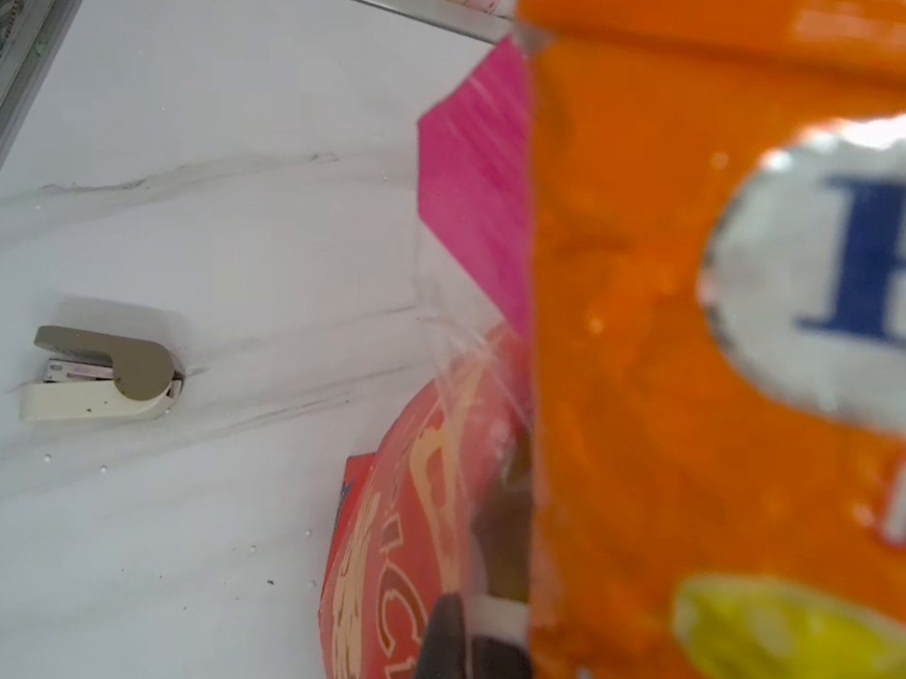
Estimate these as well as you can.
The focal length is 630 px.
**Question:** Looking down the gripper's axis, how far ahead of the tips is the beige stapler @ (x=110, y=375)? A rough figure will do.
**Answer:** roughly 179 millimeters

**Question:** The beige stapler @ (x=110, y=375): left or right of the hand?
**Answer:** left

